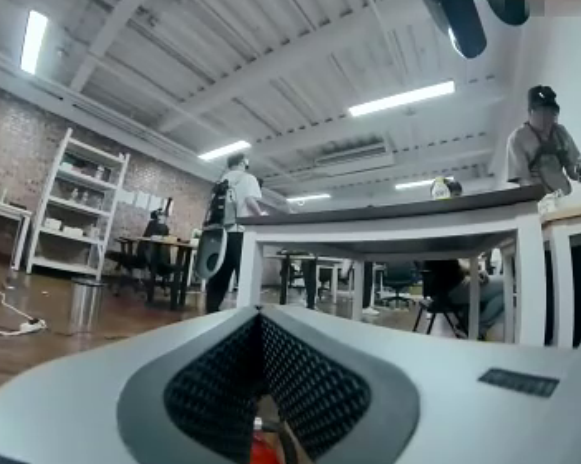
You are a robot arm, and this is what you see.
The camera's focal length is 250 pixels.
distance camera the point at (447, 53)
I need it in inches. 88.8 in
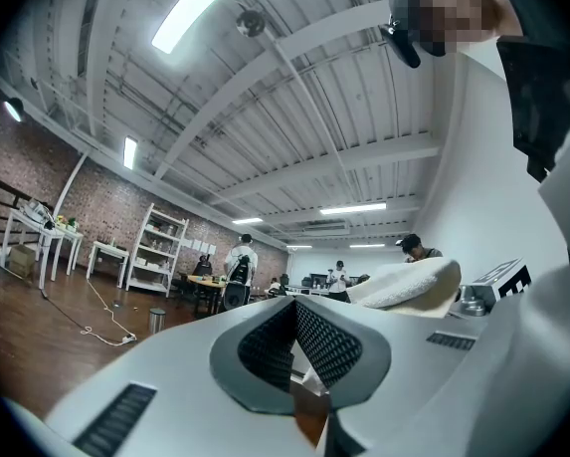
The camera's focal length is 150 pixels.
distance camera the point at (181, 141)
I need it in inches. 71.7 in
